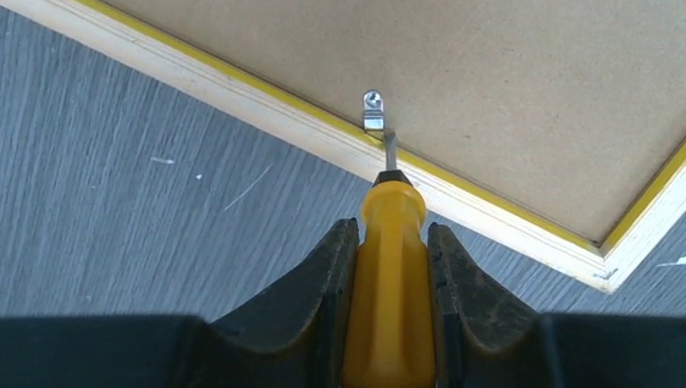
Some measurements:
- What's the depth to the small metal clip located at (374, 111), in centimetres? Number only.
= 21.1
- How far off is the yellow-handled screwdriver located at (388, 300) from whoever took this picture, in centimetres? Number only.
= 10.9
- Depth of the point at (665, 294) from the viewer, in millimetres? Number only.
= 237
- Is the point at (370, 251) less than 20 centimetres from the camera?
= Yes.
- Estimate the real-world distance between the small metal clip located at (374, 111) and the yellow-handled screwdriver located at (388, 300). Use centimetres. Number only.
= 11.7
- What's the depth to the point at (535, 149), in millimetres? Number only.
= 207
